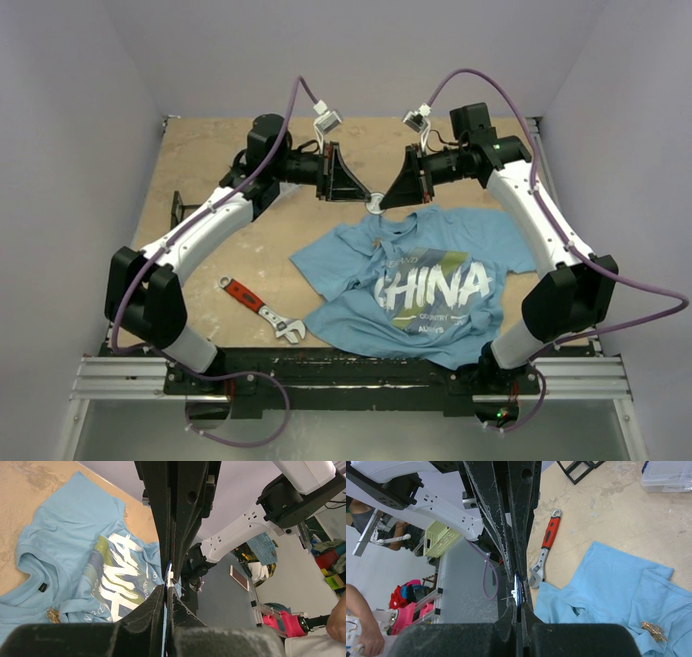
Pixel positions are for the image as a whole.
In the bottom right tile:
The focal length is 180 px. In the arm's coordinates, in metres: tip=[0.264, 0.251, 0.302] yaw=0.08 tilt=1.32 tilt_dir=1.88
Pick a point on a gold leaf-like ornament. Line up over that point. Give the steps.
Gold leaf-like ornament: pixel (655, 630)
Spot straight below the gripper: (615, 633)
Gap right in the image ≈ 0.067 m
Gap up in the image ≈ -0.003 m
Image right, in the arm's axes = (cos(yaw), sin(yaw)) = (cos(0.08), sin(0.08)) = (0.997, 0.080)
Image up, in the arm's axes = (-sin(yaw), cos(yaw)) = (-0.080, 0.997)
Move = gap right · image right + gap up · image up = 0.067 · (0.997, 0.080) + (-0.003) · (-0.080, 0.997) = (0.067, 0.002) m
Target = tip + move = (0.264, 0.251) + (0.067, 0.002) = (0.331, 0.253) m
Length of the move = √(0.067² + 0.002²) = 0.067 m
Lined up to begin with (within 0.02 m)? 0.067 ≥ 0.02, so no
